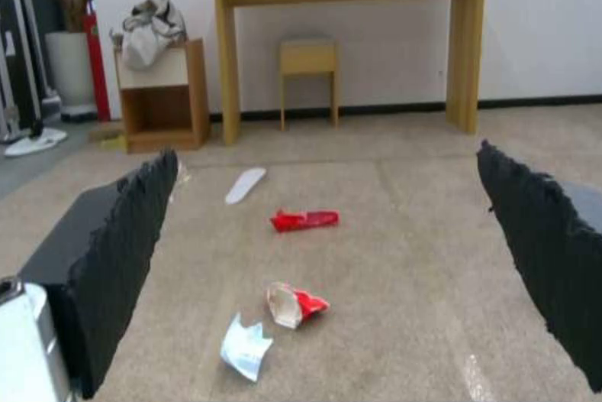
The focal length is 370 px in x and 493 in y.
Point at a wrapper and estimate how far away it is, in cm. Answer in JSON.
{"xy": [305, 220], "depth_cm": 125.2}
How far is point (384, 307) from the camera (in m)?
0.92
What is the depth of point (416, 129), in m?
2.13
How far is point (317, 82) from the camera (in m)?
2.41
